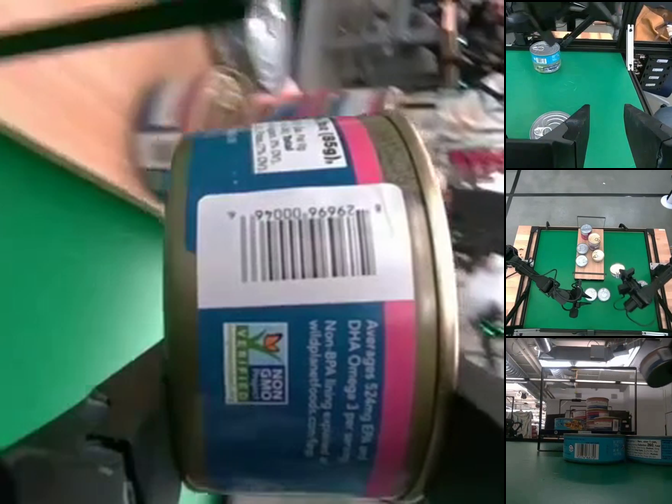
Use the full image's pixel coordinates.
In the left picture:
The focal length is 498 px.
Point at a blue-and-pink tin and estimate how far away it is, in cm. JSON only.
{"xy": [301, 300], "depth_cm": 7.4}
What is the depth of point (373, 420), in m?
0.077
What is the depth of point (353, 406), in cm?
7.6
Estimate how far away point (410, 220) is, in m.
0.077
